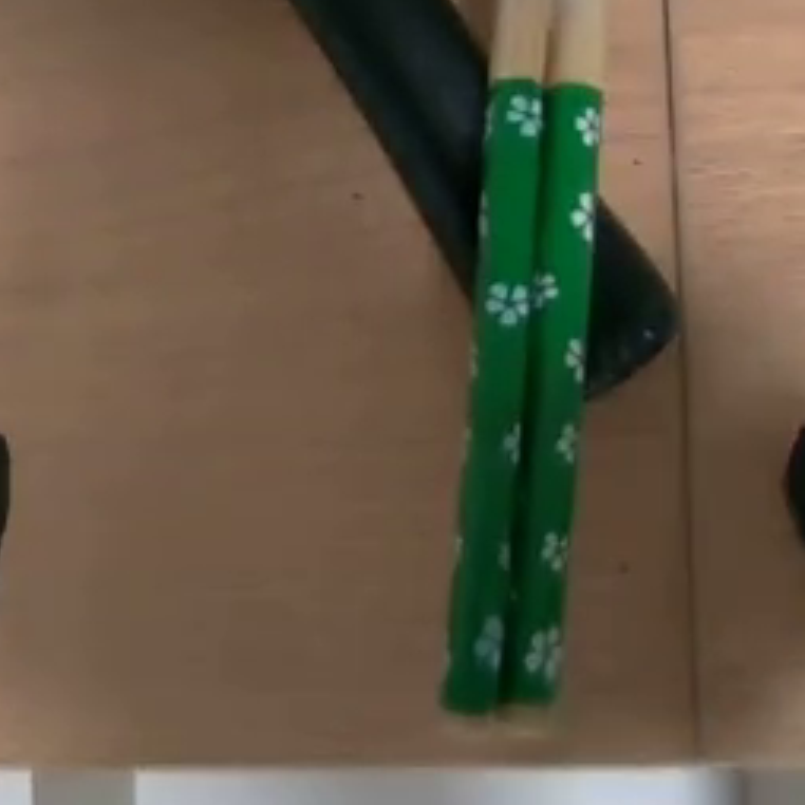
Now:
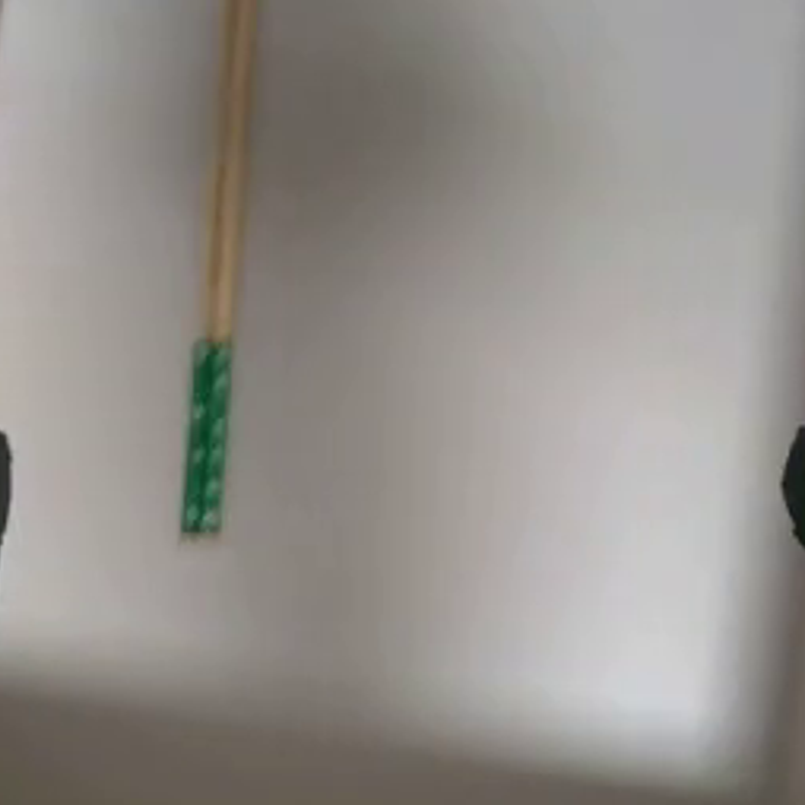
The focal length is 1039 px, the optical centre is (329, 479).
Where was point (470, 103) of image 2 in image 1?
hidden
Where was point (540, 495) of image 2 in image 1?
[575, 775]
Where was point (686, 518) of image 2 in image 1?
[683, 777]
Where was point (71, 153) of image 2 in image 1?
hidden
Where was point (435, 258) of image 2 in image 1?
hidden
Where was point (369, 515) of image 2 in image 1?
out of view
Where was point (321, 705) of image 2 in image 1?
out of view
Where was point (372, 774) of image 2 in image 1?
out of view
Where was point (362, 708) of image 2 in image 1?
out of view
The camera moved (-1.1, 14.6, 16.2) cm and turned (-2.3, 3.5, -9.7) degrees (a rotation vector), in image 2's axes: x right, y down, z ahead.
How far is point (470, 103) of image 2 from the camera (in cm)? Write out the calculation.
Same point in image 1: hidden, so can't triangulate
Estimated depth ≈ 39.4 cm
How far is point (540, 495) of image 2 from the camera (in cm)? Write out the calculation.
Same point in image 1: (575, 775)
Lens distortion: small
With the camera's turn undone = (575, 775) rotated by (2.3, -3.5, 9.7) degrees = (458, 759)
Disparity in y = 759 − 495 = 264 px
Pixels from centre = 759 − 479 = 280 px
Depth = (focal length × move down − pixels from centre × move ahead) / disparity = (1039 × 14.6 − 280 × 16.2) / 264 = (15169.4 − 4536) / 264 = 10633.4 / 264 = 40.3 cm
